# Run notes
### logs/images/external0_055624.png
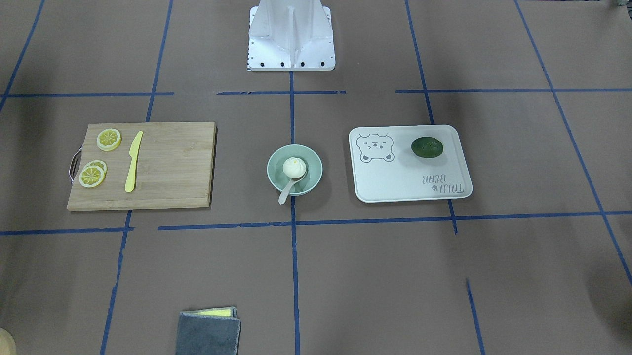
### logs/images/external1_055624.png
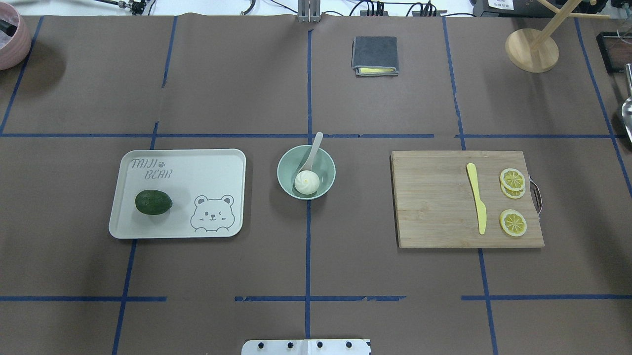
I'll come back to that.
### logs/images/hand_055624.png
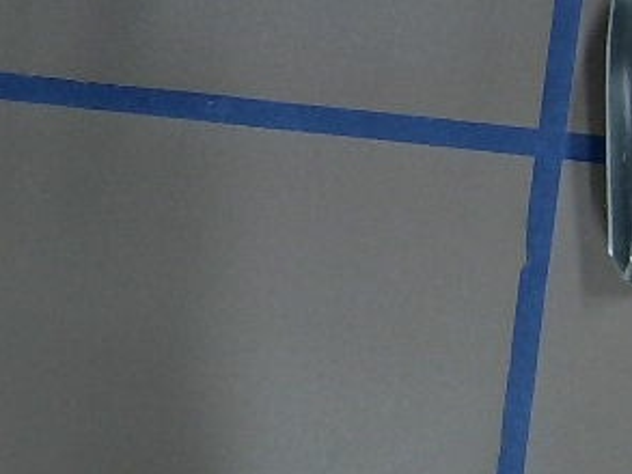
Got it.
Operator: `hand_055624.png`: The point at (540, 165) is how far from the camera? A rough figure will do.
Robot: Around 14 inches
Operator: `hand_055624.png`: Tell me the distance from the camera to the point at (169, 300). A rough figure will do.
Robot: Around 14 inches
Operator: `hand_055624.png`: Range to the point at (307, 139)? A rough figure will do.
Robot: Around 14 inches
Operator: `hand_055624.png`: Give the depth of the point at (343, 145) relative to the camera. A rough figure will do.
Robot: Around 14 inches
